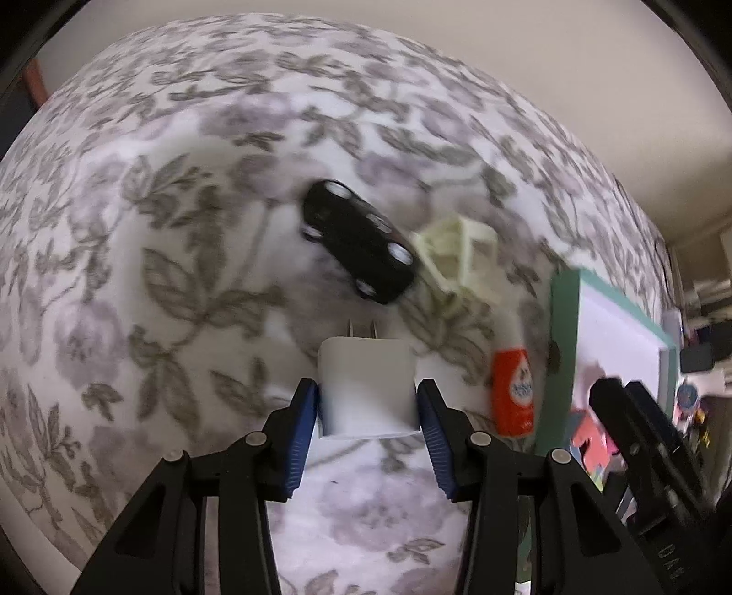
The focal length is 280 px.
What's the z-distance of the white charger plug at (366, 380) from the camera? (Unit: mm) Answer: The white charger plug at (366, 380) sits about 110 millimeters away.
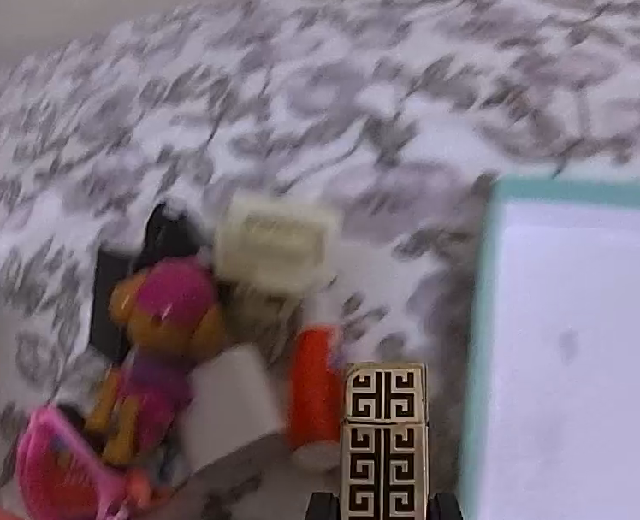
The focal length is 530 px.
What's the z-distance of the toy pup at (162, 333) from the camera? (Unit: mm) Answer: The toy pup at (162, 333) sits about 192 millimeters away.
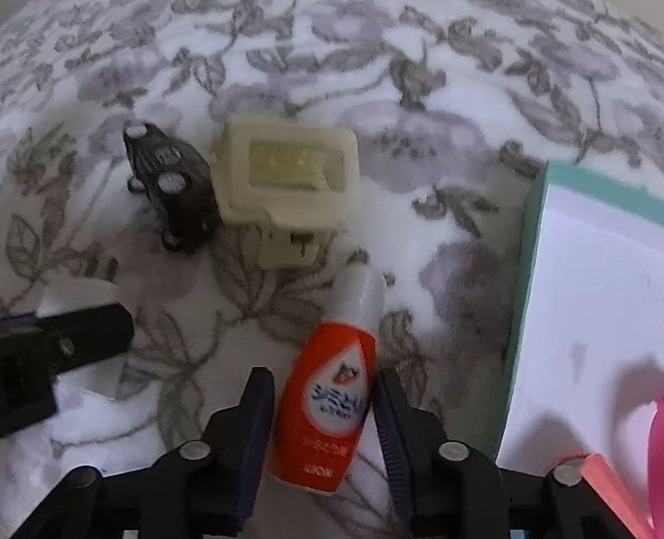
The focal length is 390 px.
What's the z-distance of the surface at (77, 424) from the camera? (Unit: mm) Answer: The surface at (77, 424) sits about 126 millimeters away.
